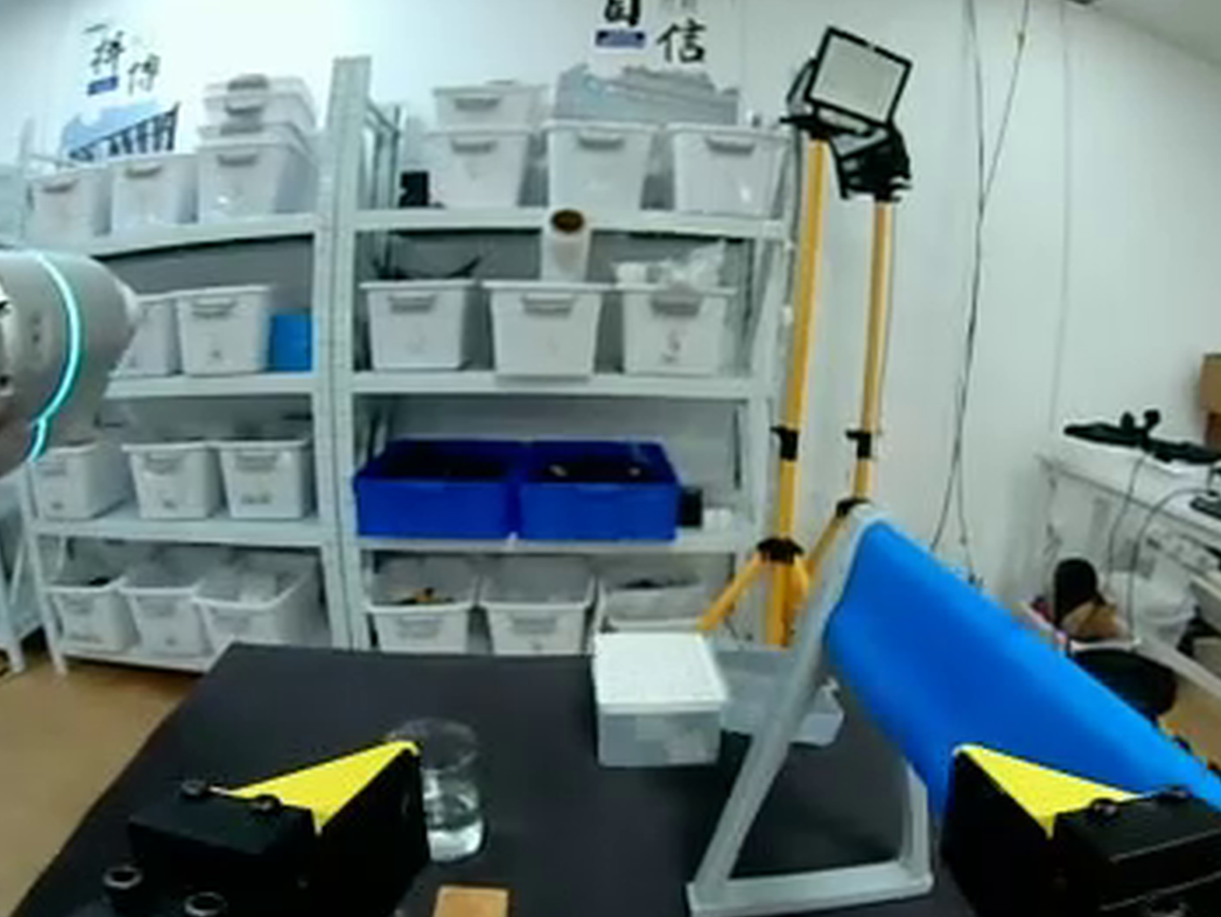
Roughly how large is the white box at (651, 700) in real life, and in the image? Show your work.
True span ≈ 10.4 cm
Edge pixels: (596, 700), (725, 700)
Span in pixels = 725 - 596 = 129 px
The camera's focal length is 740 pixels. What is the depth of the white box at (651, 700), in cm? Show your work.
Depth = focal length · true span / span in pixels = 740 · 10.4 / 129 = 59.7 cm
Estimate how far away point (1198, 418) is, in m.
2.749
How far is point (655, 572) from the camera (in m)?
2.399
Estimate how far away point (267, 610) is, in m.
1.781
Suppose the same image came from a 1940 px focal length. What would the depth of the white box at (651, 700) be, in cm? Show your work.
Depth = focal length · true span / span in pixels = 1940 · 10.4 / 129 = 156.4 cm
